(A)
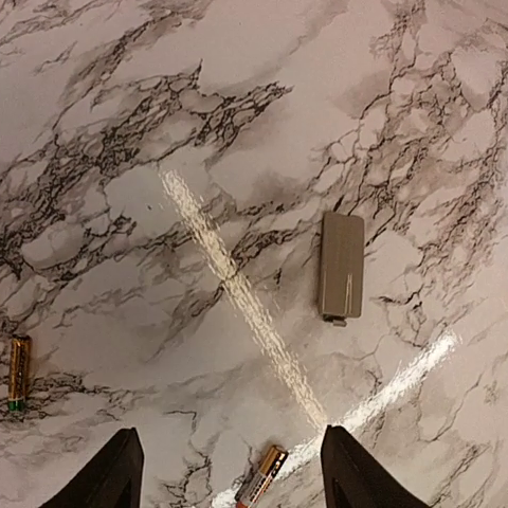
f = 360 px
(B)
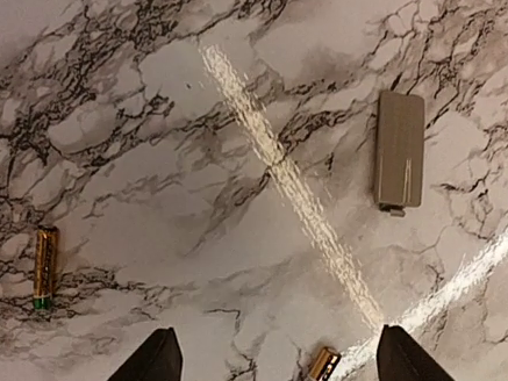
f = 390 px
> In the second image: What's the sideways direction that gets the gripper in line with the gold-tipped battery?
left
